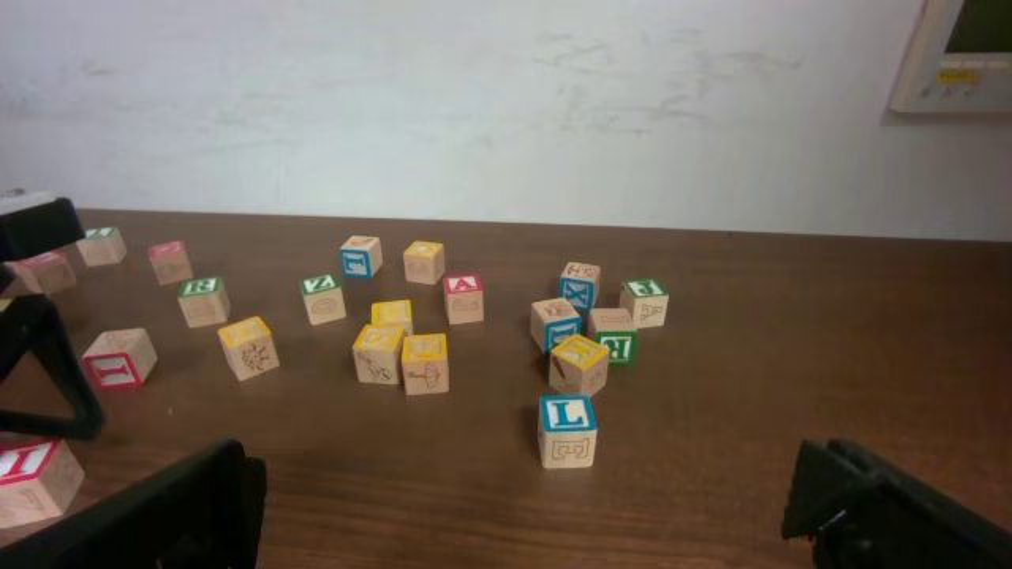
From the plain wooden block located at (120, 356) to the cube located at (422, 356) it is 21.5 centimetres.
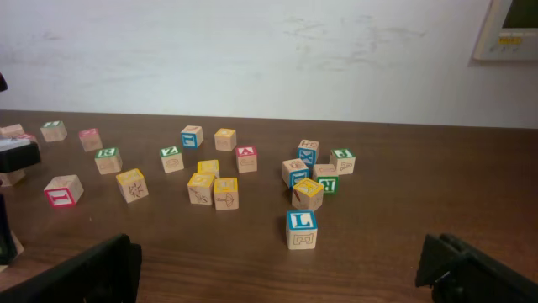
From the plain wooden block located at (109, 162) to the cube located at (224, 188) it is 21.5 centimetres.
